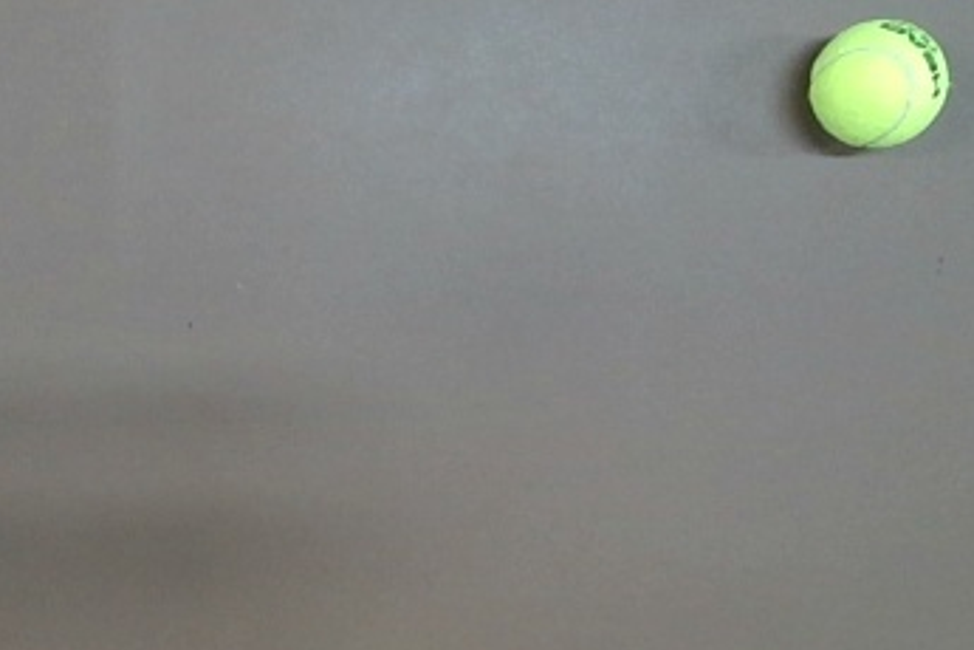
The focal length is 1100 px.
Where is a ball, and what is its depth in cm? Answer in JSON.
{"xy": [882, 72], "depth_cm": 55.7}
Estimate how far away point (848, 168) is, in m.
0.62
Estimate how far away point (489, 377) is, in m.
0.63
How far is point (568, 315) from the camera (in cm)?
62.8
